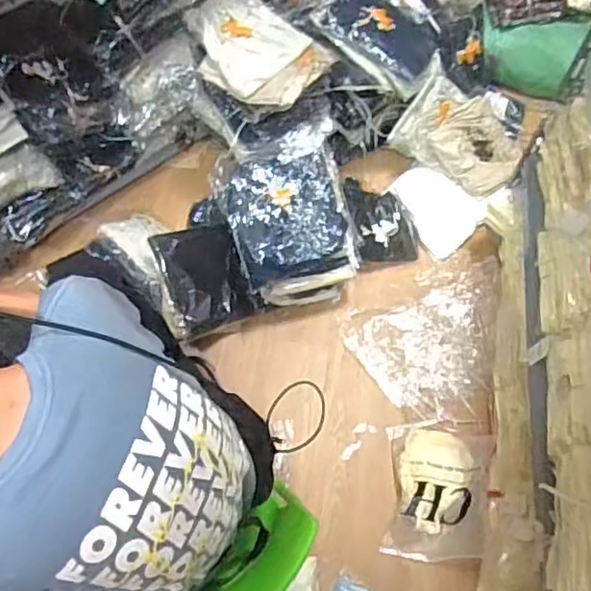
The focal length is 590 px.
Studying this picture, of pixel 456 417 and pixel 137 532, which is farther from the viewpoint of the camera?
pixel 456 417

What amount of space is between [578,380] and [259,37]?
3.638 feet

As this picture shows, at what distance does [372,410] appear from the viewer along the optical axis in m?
1.54

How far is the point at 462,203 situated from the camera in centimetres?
181.7

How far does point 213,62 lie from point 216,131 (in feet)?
0.94

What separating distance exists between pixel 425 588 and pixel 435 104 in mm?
1349

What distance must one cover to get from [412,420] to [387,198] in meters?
0.65

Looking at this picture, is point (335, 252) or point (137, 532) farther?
point (335, 252)

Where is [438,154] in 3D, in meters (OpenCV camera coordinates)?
(0.449, -0.444, 1.851)

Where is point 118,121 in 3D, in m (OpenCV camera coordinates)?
(-0.489, -0.481, 1.622)

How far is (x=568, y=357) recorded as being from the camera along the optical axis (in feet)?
3.67

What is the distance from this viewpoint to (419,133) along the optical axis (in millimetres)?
1830

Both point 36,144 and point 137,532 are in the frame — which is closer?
point 137,532

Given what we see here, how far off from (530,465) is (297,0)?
1458mm

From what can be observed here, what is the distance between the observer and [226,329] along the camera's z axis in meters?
1.58

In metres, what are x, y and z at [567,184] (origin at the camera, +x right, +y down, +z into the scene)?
(0.586, -0.241, 1.275)

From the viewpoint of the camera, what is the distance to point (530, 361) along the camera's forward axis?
4.163ft

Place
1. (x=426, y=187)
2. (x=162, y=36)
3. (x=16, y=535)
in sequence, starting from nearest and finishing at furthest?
(x=16, y=535)
(x=162, y=36)
(x=426, y=187)

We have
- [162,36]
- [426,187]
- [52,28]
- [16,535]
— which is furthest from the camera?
[426,187]

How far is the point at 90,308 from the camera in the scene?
77.0 cm

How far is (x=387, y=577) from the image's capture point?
1.38 metres

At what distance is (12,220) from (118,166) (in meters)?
0.34

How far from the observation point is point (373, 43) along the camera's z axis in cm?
164.1
